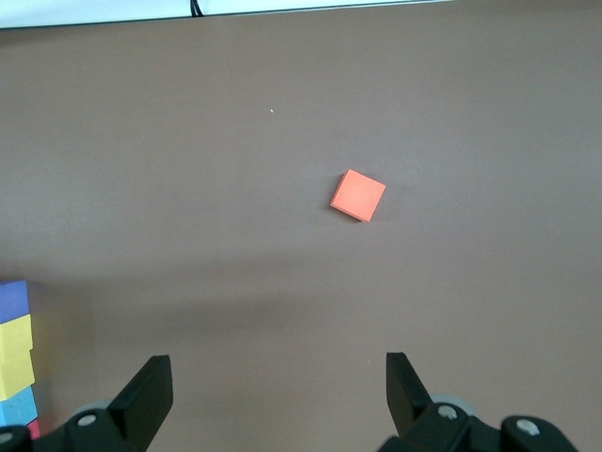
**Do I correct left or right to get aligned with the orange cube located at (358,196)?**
right

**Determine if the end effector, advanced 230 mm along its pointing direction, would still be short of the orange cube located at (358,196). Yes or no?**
yes

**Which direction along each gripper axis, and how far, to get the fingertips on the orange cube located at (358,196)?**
99 mm to the right, then 61 mm up, then 397 mm forward

